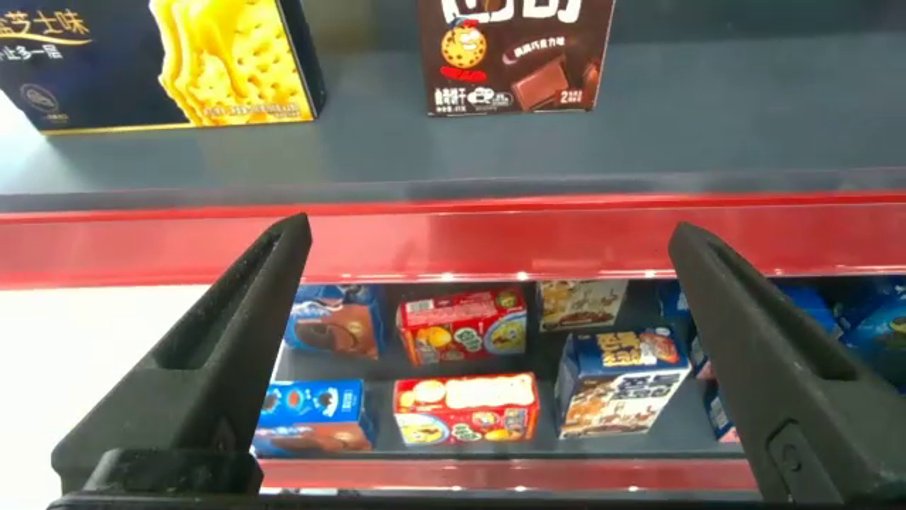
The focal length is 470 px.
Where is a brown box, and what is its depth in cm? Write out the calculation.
Pixel: (511, 50)
Edge pixels: (422, 58), (603, 58)
Span in the image = 603 - 422 = 181 px
Physical span ≈ 9.1 cm
Distance = focal length × physical span / span in the image = 470 × 9.1 / 181 = 23.6 cm
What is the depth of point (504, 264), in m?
0.229
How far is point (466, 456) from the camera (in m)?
0.553
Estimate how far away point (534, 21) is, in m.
0.216
